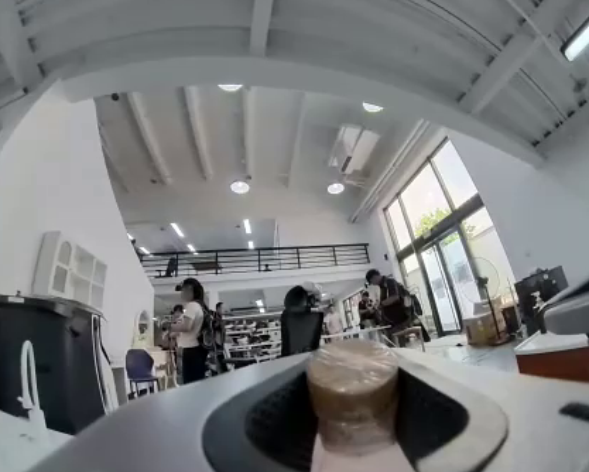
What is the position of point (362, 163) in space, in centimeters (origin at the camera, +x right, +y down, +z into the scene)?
(195.7, -223.6, 602.2)

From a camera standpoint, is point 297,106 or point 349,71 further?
point 297,106

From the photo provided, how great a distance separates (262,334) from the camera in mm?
6162

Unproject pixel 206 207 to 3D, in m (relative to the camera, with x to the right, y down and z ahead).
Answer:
(-2.983, -0.981, 7.320)

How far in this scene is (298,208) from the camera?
7822 mm

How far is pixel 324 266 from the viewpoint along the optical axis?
6900 mm

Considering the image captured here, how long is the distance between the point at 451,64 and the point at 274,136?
17.582 ft

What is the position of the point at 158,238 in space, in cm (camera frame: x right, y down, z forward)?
(-492.7, 2.9, 751.1)

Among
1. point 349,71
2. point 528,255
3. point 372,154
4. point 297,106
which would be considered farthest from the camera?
point 372,154

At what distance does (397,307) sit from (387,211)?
5371 mm

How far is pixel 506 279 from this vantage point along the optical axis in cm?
265.7

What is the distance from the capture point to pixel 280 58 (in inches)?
47.41

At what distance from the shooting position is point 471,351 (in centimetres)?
232.9

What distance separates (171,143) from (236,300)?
5047 millimetres

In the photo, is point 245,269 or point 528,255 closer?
point 528,255

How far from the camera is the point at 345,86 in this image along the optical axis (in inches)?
53.49

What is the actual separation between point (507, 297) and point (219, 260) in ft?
24.829

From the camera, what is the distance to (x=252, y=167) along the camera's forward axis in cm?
693.2

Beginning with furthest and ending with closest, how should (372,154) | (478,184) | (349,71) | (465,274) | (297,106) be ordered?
1. (372,154)
2. (297,106)
3. (465,274)
4. (478,184)
5. (349,71)

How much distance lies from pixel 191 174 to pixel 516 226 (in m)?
8.806

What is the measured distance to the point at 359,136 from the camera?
200.01 inches

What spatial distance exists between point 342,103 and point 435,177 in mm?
3150

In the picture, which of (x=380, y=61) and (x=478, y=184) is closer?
(x=380, y=61)
